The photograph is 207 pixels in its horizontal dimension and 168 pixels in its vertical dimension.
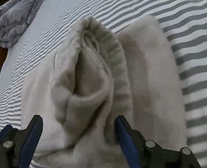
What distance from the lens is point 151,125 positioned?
0.129m

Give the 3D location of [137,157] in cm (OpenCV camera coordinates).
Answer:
(2.2, 4.4, 7.0)

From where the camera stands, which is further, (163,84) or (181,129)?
(163,84)

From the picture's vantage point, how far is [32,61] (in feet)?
1.418

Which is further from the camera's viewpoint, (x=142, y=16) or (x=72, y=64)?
(x=142, y=16)

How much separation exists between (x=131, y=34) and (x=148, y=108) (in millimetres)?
99

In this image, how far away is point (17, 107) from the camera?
0.389 meters

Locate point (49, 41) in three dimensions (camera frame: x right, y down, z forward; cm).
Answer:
(-17.2, -14.0, 39.4)

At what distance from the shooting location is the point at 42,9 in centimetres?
72.0

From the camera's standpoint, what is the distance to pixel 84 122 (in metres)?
0.118

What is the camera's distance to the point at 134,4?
0.690 ft

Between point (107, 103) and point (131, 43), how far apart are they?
0.094 metres

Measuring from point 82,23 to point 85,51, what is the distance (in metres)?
0.035

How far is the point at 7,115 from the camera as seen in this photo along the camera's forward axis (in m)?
0.453

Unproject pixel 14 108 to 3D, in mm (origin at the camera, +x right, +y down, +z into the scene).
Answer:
(-319, 94, 407)

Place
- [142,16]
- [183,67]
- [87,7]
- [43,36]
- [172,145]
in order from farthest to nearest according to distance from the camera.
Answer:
[43,36]
[87,7]
[142,16]
[183,67]
[172,145]

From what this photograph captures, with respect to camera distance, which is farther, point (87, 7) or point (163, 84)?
point (87, 7)

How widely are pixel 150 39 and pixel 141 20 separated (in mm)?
32

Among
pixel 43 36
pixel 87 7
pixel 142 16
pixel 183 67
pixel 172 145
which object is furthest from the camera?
pixel 43 36

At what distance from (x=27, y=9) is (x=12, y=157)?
111.5cm

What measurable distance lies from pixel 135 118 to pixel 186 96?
61mm

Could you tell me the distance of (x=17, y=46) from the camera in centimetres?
78.0

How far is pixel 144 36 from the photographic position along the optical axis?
0.530 feet
